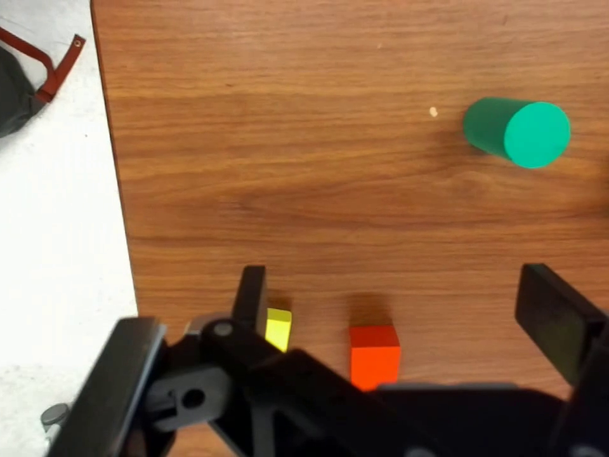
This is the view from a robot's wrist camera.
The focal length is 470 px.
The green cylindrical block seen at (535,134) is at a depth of 21.1 cm.
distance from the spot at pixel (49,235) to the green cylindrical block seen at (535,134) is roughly 117.8 cm
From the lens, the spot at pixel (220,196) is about 28.7 cm away.
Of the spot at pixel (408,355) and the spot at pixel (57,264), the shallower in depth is the spot at pixel (408,355).
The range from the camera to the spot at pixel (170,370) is 11.0 cm.
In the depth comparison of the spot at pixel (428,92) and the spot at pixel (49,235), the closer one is the spot at pixel (428,92).
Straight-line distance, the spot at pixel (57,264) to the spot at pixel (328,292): 106.2 cm.
